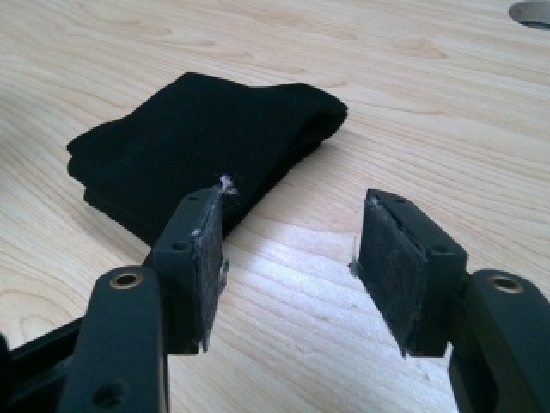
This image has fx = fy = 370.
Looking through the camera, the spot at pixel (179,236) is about 3.1 in away.
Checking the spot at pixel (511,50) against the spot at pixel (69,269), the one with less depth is the spot at pixel (69,269).
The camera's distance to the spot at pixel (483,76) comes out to 9.8 in.
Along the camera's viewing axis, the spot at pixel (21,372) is 2.4 in out.
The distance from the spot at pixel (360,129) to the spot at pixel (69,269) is 6.9 in.
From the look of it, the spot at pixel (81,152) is 6.9 in from the camera.
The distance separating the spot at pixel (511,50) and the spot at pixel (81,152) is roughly 11.2 in.
